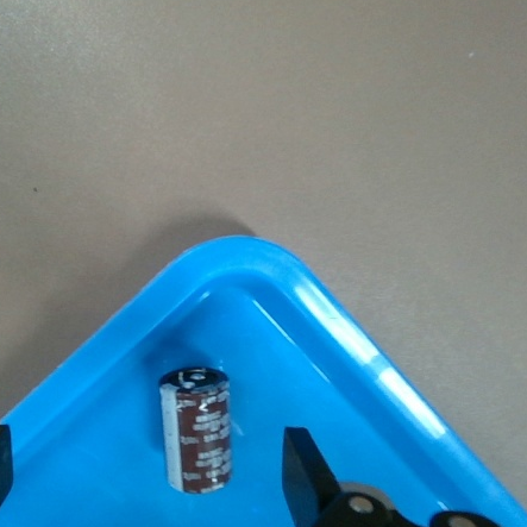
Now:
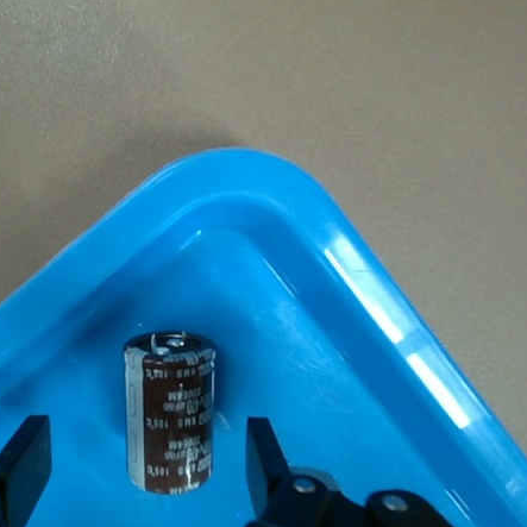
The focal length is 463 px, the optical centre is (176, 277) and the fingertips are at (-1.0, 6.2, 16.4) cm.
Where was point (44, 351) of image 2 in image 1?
[99, 388]
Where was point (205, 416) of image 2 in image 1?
[224, 432]
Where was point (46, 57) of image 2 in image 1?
[85, 166]
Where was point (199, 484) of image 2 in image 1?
[223, 484]
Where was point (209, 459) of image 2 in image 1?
[230, 465]
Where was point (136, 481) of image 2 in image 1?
[174, 485]
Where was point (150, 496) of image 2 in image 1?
[186, 496]
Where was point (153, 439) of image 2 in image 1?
[187, 452]
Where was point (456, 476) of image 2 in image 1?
[422, 468]
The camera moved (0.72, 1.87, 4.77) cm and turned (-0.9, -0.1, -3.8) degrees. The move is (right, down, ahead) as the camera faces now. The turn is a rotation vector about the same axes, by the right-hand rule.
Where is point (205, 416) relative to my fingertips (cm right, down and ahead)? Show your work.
In image 1: (224, 432)
Lens distortion: small
Corrected for the turn = (224, 432) rotated by (0.9, 0.1, 3.8) degrees = (214, 427)
Disparity in y = 427 - 416 = 11 px
Pixels from centre = 427 - 277 = 150 px
Depth = (focal length * move down - pixels from centre * move ahead) / disparity = (463 * 1.87 - 150 * 4.77) / 11 = (865.81 - 715.5) / 11 = 150.31 / 11 = 13.7 cm
Right of the camera = (x - centre x) * depth / focal length = (205 - 176) * 13.7 / 463 = 0.9 cm
Down from the camera = (y - centre y) * depth / focal length = (416 - 277) * 13.7 / 463 = 4.1 cm
From the fingertips = (right, down, depth) - fingertips = (0.9, 4.1, 13.7) - (-1.0, 6.2, 16.4) = (1.9, -2.1, -2.7) cm
Is that point where the fingertips would close? no
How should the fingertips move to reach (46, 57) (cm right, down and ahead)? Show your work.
In image 1: (85, 166)
Lens distortion: small
Corrected for the turn = (85, 166) rotated by (0.9, 0.1, 3.8) degrees = (93, 153)
Disparity in y = 153 - 57 = 96 px
Pixels from centre = 153 - 277 = -124 px
Depth = (focal length * move down - pixels from centre * move ahead) / disparity = (463 * 1.87 - (-124) * 4.77) / 96 = (865.81 - (-591.48)) / 96 = 1457.29 / 96 = 15.2 cm
Right of the camera = (x - centre x) * depth / focal length = (46 - 176) * 15.2 / 463 = -4.3 cm
Down from the camera = (y - centre y) * depth / focal length = (57 - 277) * 15.2 / 463 = -7.2 cm
From the fingertips = (right, down, depth) - fingertips = (-4.3, -7.2, 15.2) - (-1.0, 6.2, 16.4) = (-3.3, -13.4, -1.2) cm
Is that point where the fingertips would close? no
